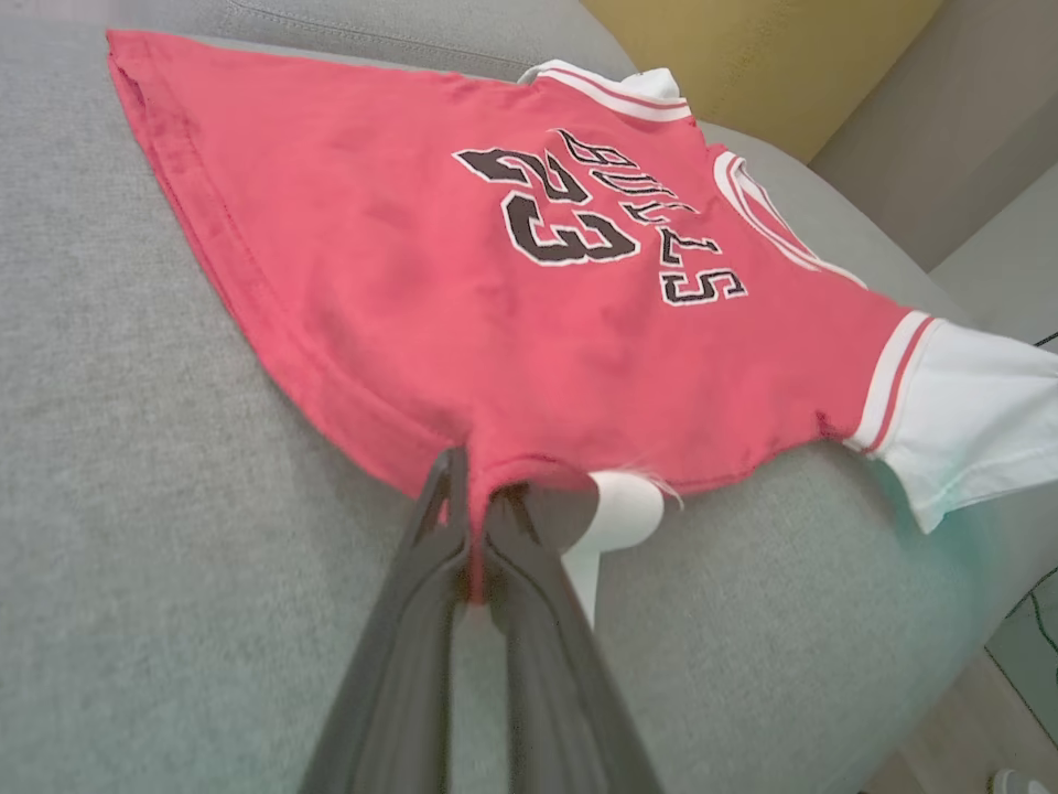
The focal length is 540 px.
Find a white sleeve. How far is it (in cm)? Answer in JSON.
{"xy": [989, 433], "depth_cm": 25.1}
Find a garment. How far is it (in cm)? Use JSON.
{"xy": [524, 285], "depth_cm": 23.0}
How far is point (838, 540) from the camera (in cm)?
24.3
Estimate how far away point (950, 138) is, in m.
0.70
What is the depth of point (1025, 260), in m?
0.81
